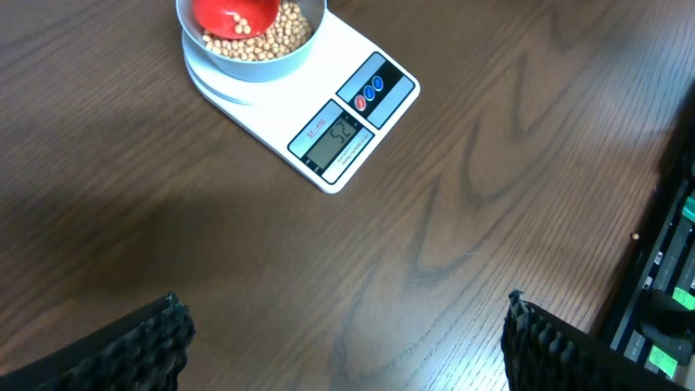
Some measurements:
(1) Compute the depth of pixel [261, 339] in camera coordinates.
Solution: 294 mm
(2) How much larger is the depth of pixel [483, 161] than that of pixel [196, 250]?
Solution: 59 mm
(3) Does pixel [662, 335] sit beyond the 800 mm mark from the camera?
Solution: no
(4) Compare pixel [655, 139] with pixel [144, 241]: which one is closer to the camera?
Solution: pixel [144, 241]
(5) depth from camera for pixel [522, 169]
Solution: 369 mm
(6) How far is it from pixel [483, 161] over to pixel [261, 339]?
Solution: 274 mm
